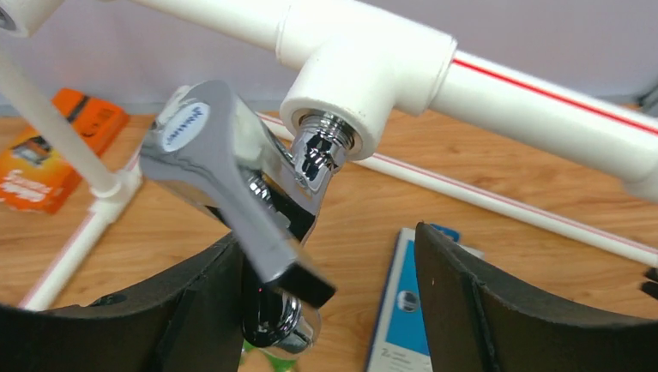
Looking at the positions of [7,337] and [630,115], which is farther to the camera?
[630,115]

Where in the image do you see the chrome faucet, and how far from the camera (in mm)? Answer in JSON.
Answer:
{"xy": [227, 175], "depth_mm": 75}

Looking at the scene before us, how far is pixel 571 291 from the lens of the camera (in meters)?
0.504

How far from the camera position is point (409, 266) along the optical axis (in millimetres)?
471

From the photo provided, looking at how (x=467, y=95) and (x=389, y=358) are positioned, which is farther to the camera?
(x=389, y=358)

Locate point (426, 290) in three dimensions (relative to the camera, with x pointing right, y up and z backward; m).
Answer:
(0.034, -0.036, -0.128)

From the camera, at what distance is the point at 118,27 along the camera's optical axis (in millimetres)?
483

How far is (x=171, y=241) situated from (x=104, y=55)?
27.7cm

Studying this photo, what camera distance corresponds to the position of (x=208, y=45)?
1.707ft

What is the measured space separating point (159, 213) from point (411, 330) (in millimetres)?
361

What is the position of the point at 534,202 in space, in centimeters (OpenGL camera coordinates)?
(32.2, -2.6, -56.6)

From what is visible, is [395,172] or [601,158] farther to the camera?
[395,172]

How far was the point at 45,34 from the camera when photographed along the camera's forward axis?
483mm

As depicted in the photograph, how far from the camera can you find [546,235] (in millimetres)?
541

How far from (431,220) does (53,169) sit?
524 mm

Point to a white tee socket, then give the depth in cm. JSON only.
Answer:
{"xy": [360, 72], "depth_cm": 12.9}

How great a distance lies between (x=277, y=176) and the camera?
95 mm

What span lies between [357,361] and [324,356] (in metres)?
0.040

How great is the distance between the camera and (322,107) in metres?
0.124
